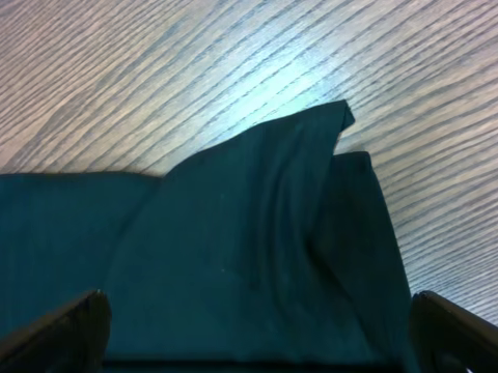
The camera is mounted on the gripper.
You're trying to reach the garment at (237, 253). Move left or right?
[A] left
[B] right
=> A
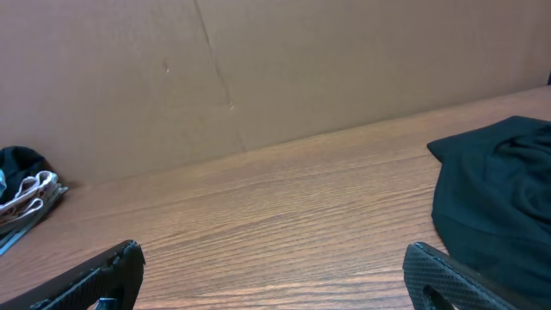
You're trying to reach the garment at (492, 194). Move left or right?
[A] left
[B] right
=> B
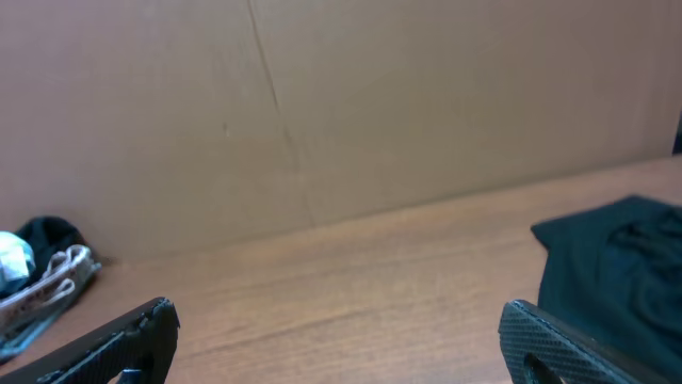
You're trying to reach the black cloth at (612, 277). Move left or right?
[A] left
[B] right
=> B
